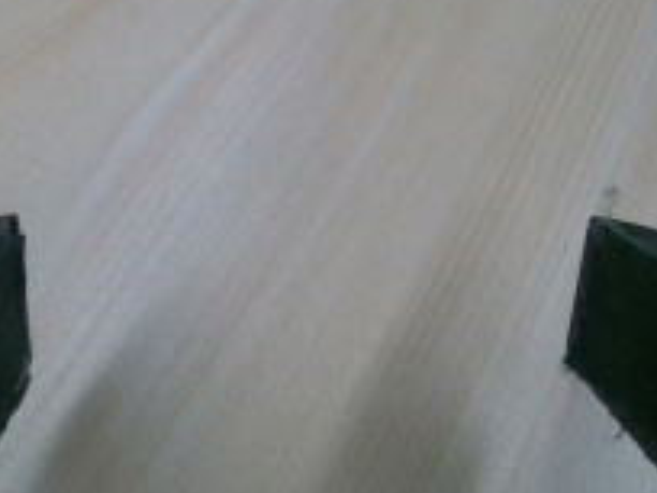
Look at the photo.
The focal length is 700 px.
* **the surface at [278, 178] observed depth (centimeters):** 14
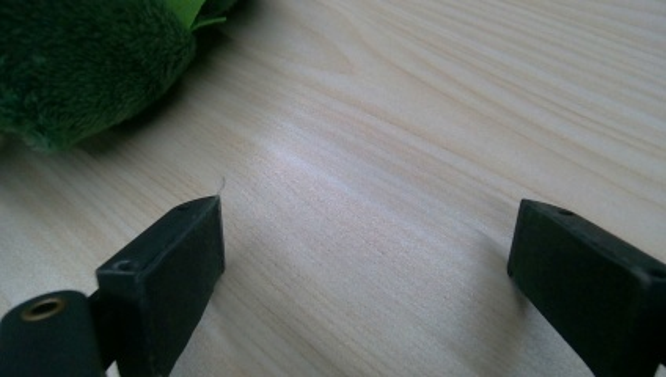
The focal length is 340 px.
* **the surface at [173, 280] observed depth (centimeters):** 6
